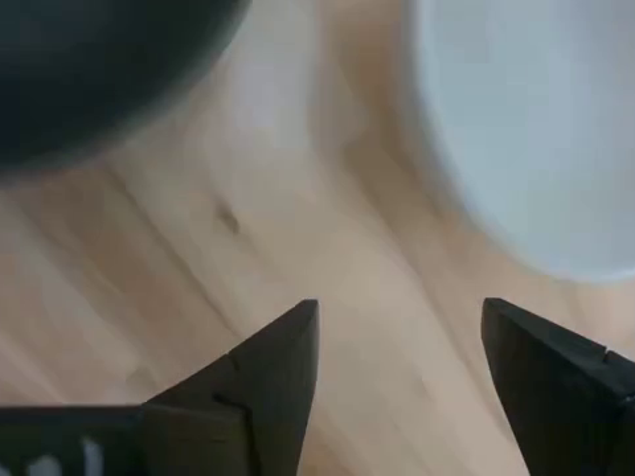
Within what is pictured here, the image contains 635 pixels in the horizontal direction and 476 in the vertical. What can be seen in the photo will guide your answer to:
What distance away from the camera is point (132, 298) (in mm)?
166

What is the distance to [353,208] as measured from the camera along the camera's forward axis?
7.31 inches

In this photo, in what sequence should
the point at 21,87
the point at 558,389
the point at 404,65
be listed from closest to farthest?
the point at 558,389
the point at 21,87
the point at 404,65

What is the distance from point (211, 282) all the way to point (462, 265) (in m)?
0.116

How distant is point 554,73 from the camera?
19.1 centimetres

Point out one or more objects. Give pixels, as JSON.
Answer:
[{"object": "white bowl", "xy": [584, 120]}]

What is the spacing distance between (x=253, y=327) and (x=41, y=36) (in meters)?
0.125

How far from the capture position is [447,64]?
0.603 ft

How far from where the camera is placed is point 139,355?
169 mm

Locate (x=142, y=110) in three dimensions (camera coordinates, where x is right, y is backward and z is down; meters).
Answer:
(-0.062, -0.159, -0.045)

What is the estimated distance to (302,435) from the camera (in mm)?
89

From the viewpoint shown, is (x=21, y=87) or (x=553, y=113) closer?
(x=21, y=87)

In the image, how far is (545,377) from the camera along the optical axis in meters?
0.073

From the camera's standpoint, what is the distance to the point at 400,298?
19.6 centimetres

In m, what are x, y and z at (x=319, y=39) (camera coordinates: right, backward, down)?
(0.001, -0.174, -0.080)

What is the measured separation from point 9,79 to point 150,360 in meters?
0.106

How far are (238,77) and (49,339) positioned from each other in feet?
0.384
